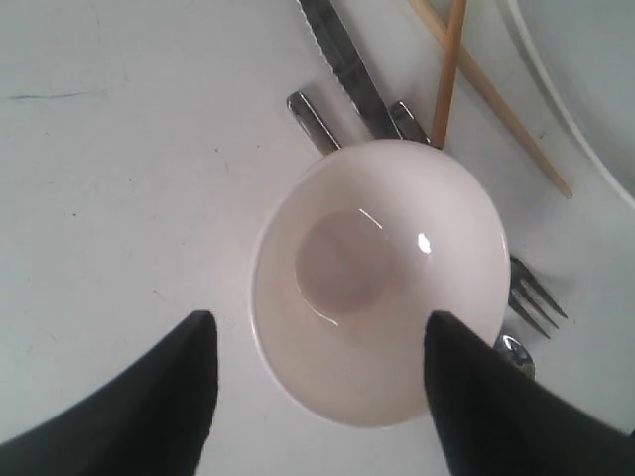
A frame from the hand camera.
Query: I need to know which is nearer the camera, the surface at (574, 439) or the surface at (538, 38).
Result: surface at (574, 439)
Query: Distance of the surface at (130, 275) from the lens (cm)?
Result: 20.8
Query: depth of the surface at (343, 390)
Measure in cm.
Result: 20.2
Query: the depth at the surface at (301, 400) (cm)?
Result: 17.8
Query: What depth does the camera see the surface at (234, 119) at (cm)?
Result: 21.9
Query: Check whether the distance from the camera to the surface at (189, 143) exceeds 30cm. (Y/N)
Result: N.
